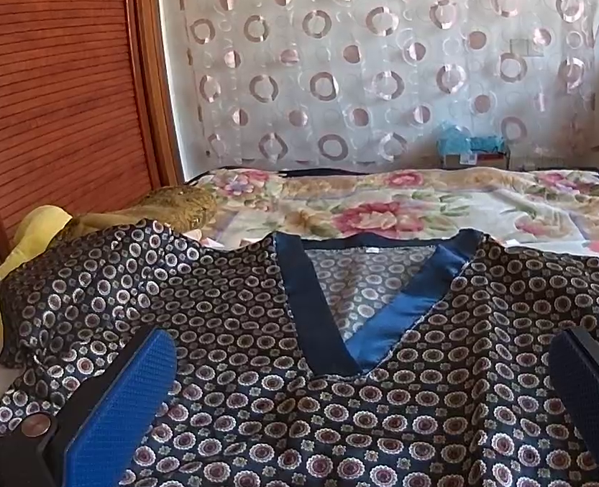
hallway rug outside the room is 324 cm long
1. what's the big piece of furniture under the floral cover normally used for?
sleeping on
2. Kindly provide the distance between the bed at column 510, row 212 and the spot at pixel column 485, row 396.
About 102.1 centimetres
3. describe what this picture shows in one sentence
A dark patterned garment with a blue V-neck trim is spread out on a bed with a floral cover, with blue gripper fingers at the edges and a circle-patterned curtain behind.
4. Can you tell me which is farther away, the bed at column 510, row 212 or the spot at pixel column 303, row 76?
The spot at pixel column 303, row 76
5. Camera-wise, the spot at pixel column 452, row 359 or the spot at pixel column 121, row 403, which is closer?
The spot at pixel column 121, row 403
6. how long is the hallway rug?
324 cm
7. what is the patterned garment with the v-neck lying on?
bed
